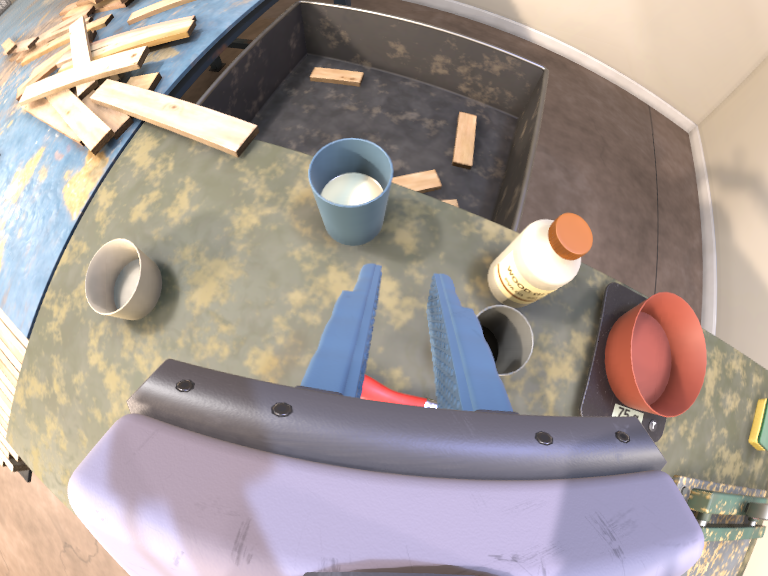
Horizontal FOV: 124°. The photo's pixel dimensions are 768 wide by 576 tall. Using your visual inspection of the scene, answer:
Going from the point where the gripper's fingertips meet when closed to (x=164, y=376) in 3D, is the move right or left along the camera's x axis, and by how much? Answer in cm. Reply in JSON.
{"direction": "left", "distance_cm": 6.4}

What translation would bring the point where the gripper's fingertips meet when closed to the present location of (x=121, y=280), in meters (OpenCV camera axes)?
(-0.385, -0.011, 0.199)

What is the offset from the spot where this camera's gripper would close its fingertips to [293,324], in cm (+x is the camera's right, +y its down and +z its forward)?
(-11.9, 4.3, 20.0)

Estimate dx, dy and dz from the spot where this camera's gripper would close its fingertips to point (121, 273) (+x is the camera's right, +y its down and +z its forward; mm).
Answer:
(-388, -21, 202)

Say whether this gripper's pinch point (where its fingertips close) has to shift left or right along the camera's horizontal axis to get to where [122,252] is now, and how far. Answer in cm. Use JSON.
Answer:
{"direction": "left", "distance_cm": 36.9}

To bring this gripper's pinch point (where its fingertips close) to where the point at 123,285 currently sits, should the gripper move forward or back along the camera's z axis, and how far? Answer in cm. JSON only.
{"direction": "forward", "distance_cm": 19.8}

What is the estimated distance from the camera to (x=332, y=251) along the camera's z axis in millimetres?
434

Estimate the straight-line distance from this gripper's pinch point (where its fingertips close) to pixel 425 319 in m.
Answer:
0.216

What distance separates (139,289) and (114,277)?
0.338 feet

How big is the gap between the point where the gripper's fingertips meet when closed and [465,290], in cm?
23.8

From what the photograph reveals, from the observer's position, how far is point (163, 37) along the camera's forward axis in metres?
0.513

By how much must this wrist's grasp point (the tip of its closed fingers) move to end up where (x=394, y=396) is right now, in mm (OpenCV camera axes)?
(-1, 120, 170)

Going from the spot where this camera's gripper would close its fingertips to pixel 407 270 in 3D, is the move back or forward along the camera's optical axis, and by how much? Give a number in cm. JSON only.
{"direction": "forward", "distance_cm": 22.4}

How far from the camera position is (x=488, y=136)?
2.655 ft

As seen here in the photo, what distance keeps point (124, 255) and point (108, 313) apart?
0.100m

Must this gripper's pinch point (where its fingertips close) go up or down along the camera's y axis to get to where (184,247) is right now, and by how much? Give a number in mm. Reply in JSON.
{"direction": "up", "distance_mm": 55}

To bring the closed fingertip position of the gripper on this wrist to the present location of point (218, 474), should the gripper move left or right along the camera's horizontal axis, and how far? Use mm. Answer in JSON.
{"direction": "left", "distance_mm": 41}

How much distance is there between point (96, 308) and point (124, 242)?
0.304ft

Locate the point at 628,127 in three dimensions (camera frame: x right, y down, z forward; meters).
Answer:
(1.439, -0.945, 1.587)

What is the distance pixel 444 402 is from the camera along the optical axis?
0.380 feet
